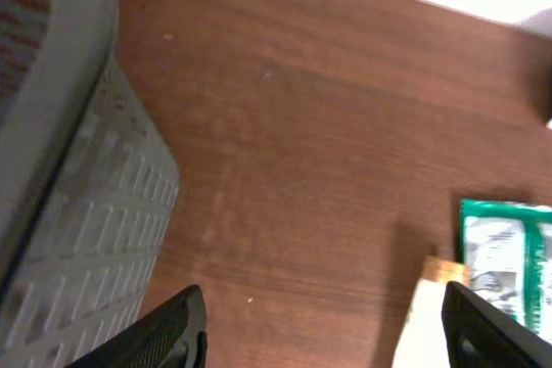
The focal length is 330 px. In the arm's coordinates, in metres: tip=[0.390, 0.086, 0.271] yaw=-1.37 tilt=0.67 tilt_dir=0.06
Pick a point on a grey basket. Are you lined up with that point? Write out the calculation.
Grey basket: at (78, 279)
Going straight down, the gripper lands at: (296, 265)
Offset right in the picture ~ -0.118 m
Offset up in the picture ~ -0.002 m
Picture right, in the arm's axes = (cos(yaw), sin(yaw)) = (cos(-1.37), sin(-1.37)) = (0.199, -0.980)
Picture up, in the arm's axes = (-sin(yaw), cos(yaw)) = (0.980, 0.199)
Move = offset right * picture right + offset up * picture up = -0.118 * (0.199, -0.980) + (-0.002) * (0.980, 0.199) = (-0.025, 0.115) m
New position = tip + move = (0.390, 0.086) + (-0.025, 0.115) = (0.365, 0.201) m
Distance to move = sqrt((-0.025)**2 + 0.115**2) = 0.118 m
Lined up (within 0.02 m)? 0.118 >= 0.02, so no
